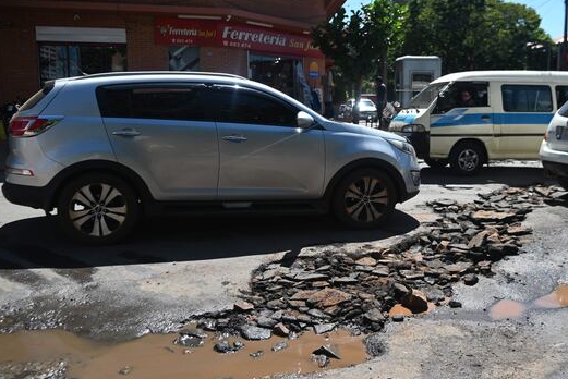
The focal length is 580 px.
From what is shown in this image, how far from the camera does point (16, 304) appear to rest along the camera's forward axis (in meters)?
4.59

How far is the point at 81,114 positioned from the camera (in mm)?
6069

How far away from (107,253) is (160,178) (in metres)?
0.90

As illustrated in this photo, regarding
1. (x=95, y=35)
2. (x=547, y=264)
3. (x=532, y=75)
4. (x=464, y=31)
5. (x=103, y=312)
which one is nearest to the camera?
(x=103, y=312)

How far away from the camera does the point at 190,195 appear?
20.3 feet

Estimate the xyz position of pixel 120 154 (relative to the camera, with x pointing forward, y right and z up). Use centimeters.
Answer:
(599, -162, 36)

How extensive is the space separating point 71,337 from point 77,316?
0.35 metres

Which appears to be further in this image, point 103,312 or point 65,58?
point 65,58

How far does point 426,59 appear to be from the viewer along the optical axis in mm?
25485

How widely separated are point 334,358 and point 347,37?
17.4 metres

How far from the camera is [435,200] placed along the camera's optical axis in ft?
27.3

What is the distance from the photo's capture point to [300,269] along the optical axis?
5.24 metres

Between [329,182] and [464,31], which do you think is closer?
[329,182]

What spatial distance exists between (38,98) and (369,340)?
14.0 feet

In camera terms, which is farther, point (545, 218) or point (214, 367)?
point (545, 218)

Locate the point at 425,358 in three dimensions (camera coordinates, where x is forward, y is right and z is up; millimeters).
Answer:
(3538, 872, -1042)

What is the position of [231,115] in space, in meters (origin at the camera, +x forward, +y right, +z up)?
(6.28, -0.55, 0.79)

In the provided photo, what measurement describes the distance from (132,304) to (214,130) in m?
2.24

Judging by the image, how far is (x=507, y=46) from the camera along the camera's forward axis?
135 feet

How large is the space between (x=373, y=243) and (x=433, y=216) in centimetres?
156

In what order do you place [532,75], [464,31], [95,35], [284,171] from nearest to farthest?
[284,171] < [532,75] < [95,35] < [464,31]

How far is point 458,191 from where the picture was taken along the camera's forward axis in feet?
30.9

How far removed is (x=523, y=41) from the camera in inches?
1738
